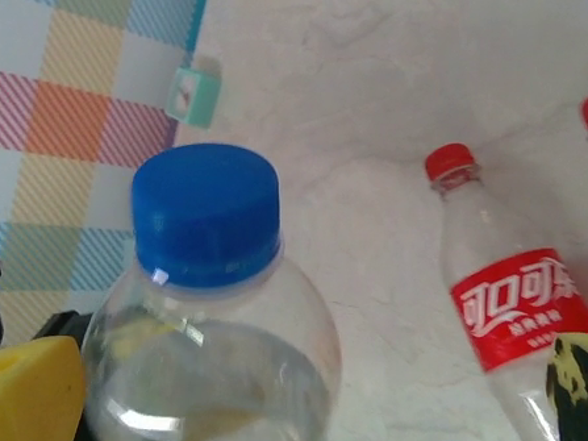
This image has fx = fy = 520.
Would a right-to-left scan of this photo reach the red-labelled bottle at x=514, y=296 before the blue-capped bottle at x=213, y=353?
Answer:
yes
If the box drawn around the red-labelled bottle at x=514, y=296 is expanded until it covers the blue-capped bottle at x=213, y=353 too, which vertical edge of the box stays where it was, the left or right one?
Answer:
right
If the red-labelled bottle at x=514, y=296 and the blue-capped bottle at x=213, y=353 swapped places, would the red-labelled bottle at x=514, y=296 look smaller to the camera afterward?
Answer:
no
